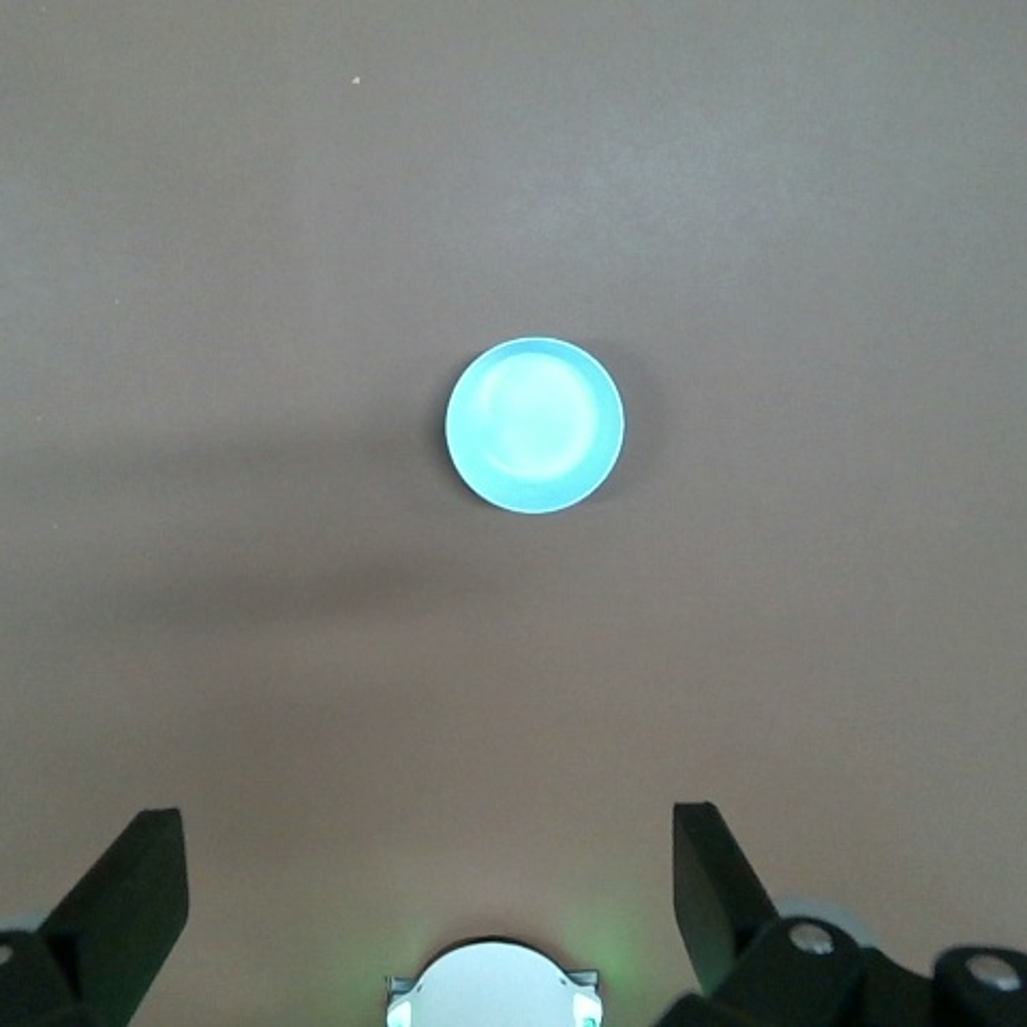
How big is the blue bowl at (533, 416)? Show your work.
True size ≈ 12.3 cm
Opposite edges: (446, 425), (623, 425)
Size in the image = 623 − 446 = 177 px
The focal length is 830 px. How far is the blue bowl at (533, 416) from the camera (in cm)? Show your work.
Distance = focal length × true size ÷ size in the image = 830 × 12.3 ÷ 177 = 57.7 cm
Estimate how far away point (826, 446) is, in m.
0.597
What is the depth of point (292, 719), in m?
0.669
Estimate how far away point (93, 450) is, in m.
0.615
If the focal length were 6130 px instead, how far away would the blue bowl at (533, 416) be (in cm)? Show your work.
Distance = focal length × true size ÷ size in the image = 6130 × 12.3 ÷ 177 = 426.0 cm
